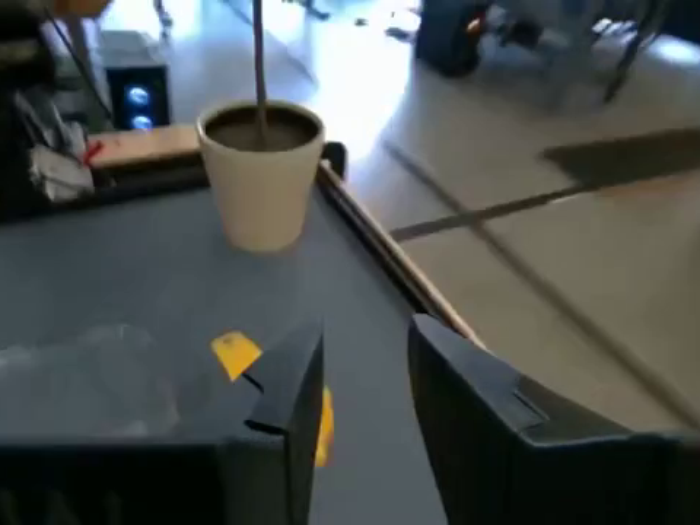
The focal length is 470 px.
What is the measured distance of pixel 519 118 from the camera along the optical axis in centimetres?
314.1

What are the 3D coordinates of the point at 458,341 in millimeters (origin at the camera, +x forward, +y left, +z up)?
(90, -20, -15)

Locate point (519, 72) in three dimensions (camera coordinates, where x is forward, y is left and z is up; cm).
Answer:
(385.3, -135.7, 152.7)

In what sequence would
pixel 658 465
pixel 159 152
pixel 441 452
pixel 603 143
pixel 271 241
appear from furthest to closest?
pixel 603 143
pixel 159 152
pixel 271 241
pixel 441 452
pixel 658 465

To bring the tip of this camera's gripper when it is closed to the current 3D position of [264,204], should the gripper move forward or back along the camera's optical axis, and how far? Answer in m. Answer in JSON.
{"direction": "forward", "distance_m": 0.389}

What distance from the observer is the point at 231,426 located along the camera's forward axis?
0.059 meters

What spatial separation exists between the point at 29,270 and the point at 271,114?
1.052 feet

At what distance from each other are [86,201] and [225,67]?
9.298ft

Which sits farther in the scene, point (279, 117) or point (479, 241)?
point (479, 241)

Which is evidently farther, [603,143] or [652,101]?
[652,101]

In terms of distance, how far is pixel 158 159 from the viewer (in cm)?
68.6

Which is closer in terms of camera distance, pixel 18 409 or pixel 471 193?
pixel 18 409

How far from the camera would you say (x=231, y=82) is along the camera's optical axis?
2921mm

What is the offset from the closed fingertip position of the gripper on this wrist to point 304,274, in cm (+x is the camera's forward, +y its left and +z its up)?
(43.3, 5.9, 0.5)

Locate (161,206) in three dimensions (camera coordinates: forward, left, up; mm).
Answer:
(613, 249, 74)

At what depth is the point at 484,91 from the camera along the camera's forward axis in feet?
11.407

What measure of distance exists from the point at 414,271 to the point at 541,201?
206.2 centimetres

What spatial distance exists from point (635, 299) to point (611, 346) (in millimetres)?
321

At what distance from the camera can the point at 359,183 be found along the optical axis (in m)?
2.333

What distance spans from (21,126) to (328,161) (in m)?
0.403

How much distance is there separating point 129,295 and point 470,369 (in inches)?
19.00

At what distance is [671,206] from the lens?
2486 millimetres

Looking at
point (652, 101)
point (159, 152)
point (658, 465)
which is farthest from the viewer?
point (652, 101)

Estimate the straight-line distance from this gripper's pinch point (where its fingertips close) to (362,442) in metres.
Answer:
0.311

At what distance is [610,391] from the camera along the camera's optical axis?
1.545 m

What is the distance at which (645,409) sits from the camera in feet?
4.938

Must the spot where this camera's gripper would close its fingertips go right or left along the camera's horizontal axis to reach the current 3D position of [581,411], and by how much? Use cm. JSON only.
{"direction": "right", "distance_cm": 2.6}
